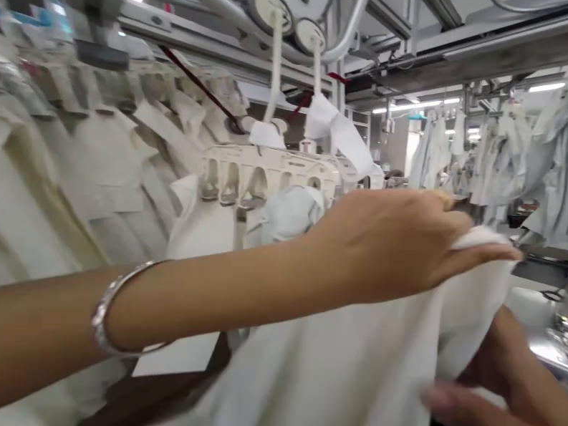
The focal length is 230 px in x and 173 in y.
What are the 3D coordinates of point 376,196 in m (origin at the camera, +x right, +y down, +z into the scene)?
(0.051, -0.012, 0.121)

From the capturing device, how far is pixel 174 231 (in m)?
0.555

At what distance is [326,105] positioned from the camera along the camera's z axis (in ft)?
1.122

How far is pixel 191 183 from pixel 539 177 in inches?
63.01

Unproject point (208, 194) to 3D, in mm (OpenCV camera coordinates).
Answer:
(-129, -47, 515)

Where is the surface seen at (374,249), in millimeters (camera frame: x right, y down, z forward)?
(44, 25, 109)

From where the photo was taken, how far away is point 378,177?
356 mm

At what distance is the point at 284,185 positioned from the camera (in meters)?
0.383

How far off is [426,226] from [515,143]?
6.085 ft

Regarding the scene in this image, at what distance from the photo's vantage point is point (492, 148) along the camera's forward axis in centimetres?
145.3

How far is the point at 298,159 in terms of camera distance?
1.142 ft

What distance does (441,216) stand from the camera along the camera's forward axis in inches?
3.84

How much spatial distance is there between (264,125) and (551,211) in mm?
1477

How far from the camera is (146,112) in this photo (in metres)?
0.642

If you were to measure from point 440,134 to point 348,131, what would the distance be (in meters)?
1.655

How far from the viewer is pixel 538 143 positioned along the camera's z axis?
73.8cm
